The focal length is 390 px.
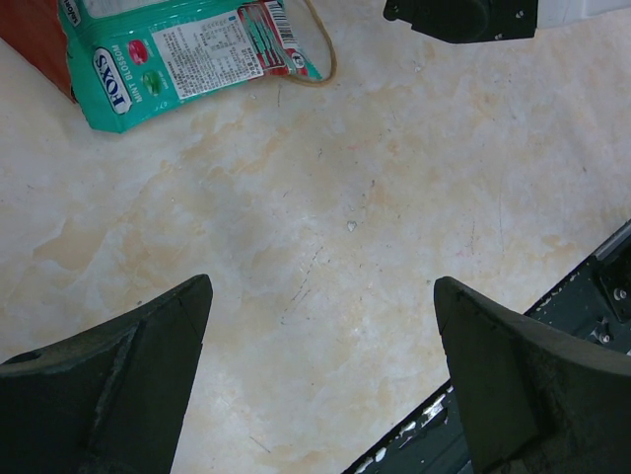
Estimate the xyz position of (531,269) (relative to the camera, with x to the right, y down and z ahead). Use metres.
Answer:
(0.219, 0.033, 0.397)

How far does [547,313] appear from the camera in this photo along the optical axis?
1.303ft

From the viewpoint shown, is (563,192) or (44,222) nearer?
(44,222)

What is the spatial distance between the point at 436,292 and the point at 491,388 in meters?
0.052

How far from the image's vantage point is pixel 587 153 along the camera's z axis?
451 millimetres

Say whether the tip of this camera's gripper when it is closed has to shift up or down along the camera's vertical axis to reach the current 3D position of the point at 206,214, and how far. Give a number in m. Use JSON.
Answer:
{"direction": "up", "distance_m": 0.036}

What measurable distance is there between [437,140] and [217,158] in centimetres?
20.7

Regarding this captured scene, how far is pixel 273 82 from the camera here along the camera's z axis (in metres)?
0.307

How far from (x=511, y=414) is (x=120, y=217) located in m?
0.250

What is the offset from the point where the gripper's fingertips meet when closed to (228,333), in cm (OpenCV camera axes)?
(-6.7, 4.9, 12.6)

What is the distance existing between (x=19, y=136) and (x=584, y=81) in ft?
1.869

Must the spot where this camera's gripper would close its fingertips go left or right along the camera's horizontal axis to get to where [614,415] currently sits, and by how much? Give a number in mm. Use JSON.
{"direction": "right", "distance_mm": 43}

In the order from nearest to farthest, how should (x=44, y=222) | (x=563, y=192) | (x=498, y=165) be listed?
(x=44, y=222) → (x=498, y=165) → (x=563, y=192)

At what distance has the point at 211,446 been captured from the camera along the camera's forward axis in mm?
263

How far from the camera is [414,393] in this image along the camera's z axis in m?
0.329

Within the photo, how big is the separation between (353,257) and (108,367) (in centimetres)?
25.0

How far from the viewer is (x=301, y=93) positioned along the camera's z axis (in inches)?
12.43

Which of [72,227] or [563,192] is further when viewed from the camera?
[563,192]

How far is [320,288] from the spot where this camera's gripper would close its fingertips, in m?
0.158

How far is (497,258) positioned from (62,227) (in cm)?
36.7

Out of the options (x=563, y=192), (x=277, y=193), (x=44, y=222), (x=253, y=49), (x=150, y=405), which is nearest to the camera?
(x=150, y=405)

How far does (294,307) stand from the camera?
296mm

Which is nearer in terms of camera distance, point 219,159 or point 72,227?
point 72,227

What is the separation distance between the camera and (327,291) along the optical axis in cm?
30.8

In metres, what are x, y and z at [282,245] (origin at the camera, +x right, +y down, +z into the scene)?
(-0.029, 0.006, 0.297)

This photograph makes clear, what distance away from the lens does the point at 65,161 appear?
24.7cm

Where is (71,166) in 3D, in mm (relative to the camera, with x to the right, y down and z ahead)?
(-162, -46, 248)
